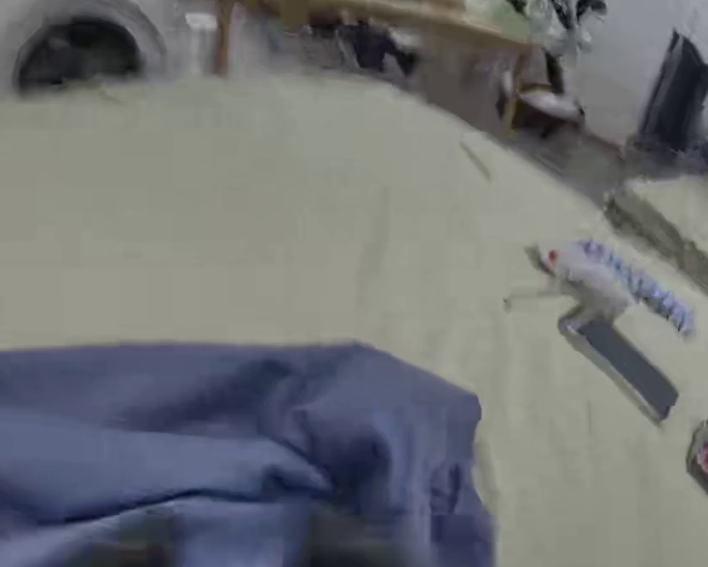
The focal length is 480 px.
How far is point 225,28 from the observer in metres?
1.22

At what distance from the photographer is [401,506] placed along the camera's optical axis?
17.5 centimetres

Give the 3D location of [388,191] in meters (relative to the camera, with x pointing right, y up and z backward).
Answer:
(0.046, 0.114, -0.605)

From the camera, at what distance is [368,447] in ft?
0.62

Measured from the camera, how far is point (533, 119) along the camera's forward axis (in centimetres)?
375.2

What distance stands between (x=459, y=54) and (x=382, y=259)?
4.81 metres

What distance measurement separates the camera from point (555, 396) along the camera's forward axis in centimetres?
38.8

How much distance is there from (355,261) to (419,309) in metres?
0.08

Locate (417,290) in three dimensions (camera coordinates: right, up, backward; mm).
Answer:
(58, -6, -447)

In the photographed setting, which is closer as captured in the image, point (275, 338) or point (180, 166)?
point (275, 338)

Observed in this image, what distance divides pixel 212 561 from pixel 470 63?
531.0 centimetres

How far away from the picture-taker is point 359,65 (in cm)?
398.1

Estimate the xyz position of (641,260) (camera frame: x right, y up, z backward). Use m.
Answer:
(0.463, 0.038, -0.707)

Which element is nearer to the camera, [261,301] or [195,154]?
[261,301]

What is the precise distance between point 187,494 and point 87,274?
0.25m

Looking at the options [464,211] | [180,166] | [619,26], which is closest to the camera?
[180,166]

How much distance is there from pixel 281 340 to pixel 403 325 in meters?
0.11

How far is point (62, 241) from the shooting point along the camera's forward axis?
0.37 meters

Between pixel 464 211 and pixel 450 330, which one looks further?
pixel 464 211

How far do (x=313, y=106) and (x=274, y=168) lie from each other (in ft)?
0.98

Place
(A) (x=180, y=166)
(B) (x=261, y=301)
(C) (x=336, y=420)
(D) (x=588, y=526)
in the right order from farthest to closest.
1. (A) (x=180, y=166)
2. (B) (x=261, y=301)
3. (D) (x=588, y=526)
4. (C) (x=336, y=420)

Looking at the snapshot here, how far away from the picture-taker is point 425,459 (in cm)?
19.8

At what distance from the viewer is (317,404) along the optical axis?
0.665ft
